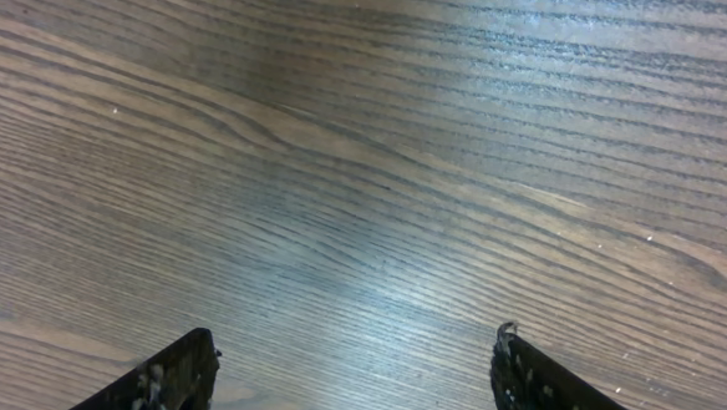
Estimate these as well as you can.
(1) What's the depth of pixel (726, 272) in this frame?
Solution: It's 6.9 inches away.
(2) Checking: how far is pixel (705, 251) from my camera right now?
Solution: About 6.7 inches from the camera.
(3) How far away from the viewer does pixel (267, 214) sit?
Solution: I'd estimate 7.2 inches.
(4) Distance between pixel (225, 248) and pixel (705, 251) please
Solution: My estimate is 8.3 inches.
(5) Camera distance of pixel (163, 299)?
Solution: It's about 8.2 inches away.
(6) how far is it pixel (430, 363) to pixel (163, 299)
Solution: Just about 5.6 inches.
